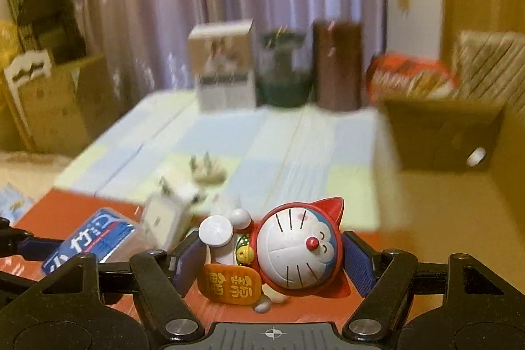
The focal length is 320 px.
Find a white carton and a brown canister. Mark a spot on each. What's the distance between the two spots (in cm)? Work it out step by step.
White carton: at (226, 64), depth ~ 65.1 cm
Brown canister: at (337, 66), depth ~ 62.1 cm
Difference in the image plane ~ 23.5 cm
Depth difference = 65.1 - 62.1 = 3.0 cm
Distance = sqrt(difference in the image plane**2 + depth difference**2) = sqrt(23.5**2 + 3.0**2) = 23.7 cm
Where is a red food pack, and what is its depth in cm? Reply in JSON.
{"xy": [412, 78], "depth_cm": 59.3}
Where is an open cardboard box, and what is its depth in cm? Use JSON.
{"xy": [503, 207], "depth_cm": 37.5}
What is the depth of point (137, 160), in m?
0.56
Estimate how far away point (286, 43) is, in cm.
63.0
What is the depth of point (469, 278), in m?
0.07
